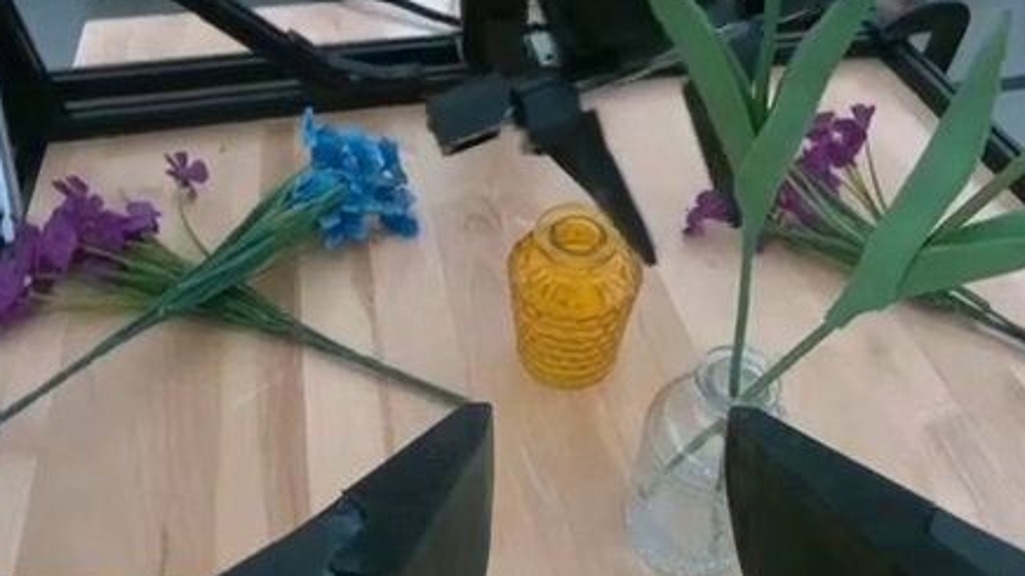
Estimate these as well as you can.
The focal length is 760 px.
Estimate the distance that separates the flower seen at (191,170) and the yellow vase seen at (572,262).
roughly 31.2 cm

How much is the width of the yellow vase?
roughly 6.4 cm

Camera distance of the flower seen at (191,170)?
roughly 53.4 cm

